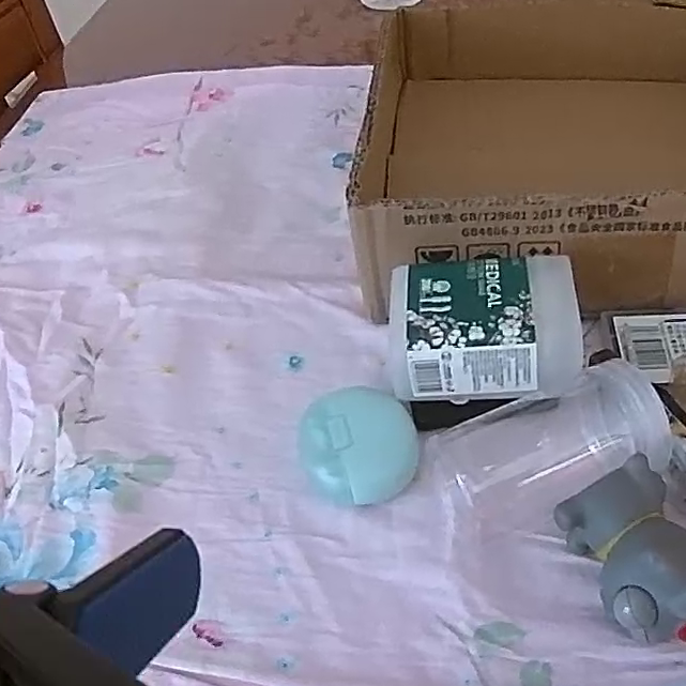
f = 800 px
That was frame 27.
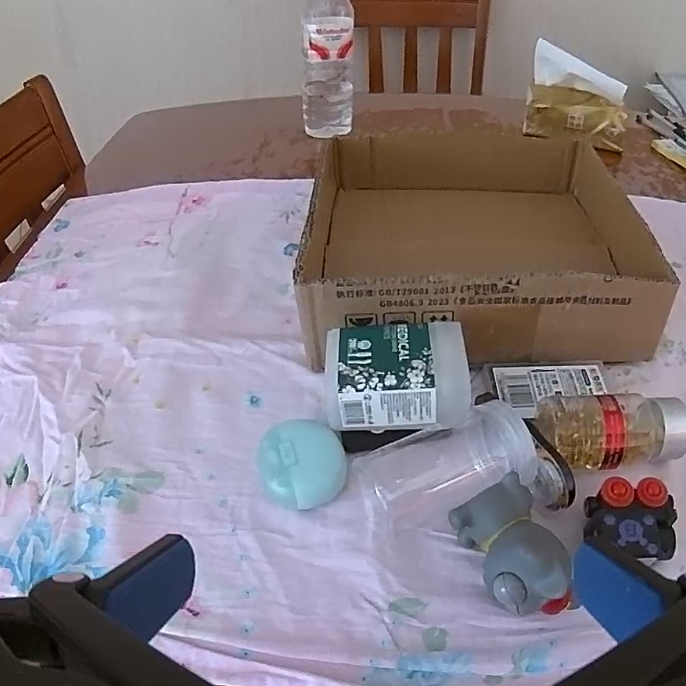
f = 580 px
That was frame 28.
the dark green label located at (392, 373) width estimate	55 mm
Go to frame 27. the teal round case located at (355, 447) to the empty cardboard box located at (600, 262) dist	147 mm
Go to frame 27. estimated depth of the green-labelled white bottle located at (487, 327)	337 mm
